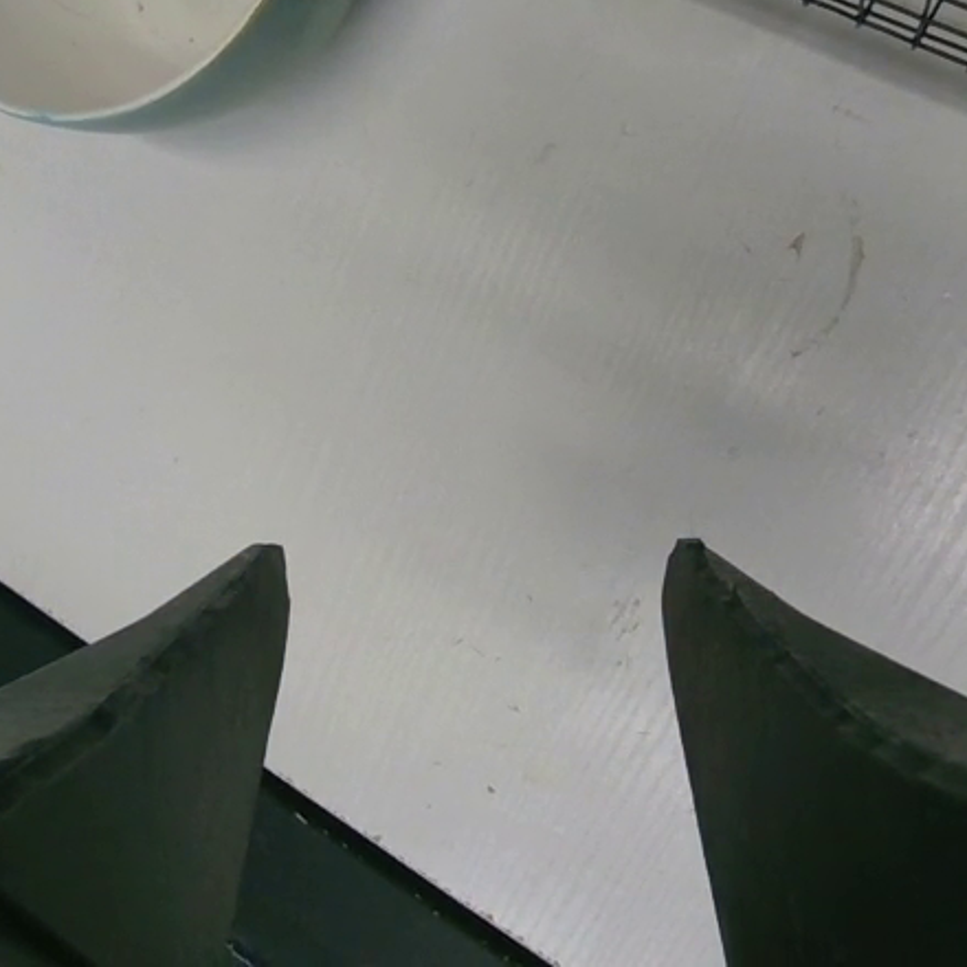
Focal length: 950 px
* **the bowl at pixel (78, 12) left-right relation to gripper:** left
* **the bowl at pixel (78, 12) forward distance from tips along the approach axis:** 24.2 cm
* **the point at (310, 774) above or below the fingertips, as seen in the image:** below
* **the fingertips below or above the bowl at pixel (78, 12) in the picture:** below
